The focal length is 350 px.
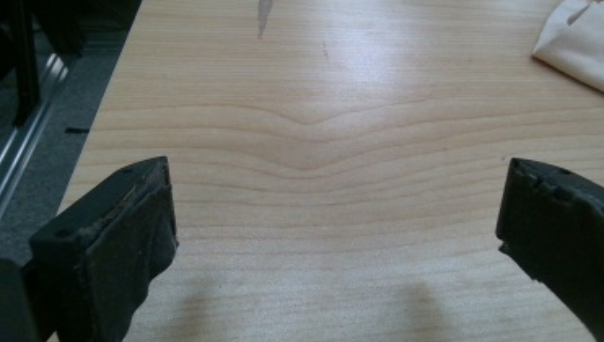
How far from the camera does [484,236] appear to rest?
12.0cm

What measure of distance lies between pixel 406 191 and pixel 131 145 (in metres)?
0.105

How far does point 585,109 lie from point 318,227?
0.477 ft

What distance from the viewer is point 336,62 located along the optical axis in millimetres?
175

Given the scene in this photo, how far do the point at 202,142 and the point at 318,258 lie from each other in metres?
0.064

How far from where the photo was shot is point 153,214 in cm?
7.8

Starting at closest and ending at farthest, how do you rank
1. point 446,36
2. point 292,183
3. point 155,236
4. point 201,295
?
point 155,236 → point 201,295 → point 292,183 → point 446,36

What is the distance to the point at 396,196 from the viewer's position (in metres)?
0.127

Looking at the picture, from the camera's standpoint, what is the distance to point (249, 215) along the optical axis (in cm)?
11.8

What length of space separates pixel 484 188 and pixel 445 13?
0.429 feet

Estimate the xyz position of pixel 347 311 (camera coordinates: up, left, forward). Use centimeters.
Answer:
(-4.1, -1.3, 10.2)

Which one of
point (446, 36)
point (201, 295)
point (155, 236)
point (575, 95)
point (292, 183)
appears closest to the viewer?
point (155, 236)

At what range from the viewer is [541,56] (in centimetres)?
18.7

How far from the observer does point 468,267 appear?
0.112m

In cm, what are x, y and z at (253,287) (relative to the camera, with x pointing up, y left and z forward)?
(-3.4, 1.4, 10.5)

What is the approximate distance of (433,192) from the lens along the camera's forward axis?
129 millimetres

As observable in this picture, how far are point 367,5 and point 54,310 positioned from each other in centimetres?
21.3

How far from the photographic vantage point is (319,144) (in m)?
0.141

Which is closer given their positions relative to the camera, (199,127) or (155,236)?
(155,236)

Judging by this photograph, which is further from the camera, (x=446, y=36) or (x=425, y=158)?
(x=446, y=36)

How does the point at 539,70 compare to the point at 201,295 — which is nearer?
the point at 201,295

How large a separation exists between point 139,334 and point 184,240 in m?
0.029

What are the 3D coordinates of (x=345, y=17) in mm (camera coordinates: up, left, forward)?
(89, -25, 203)
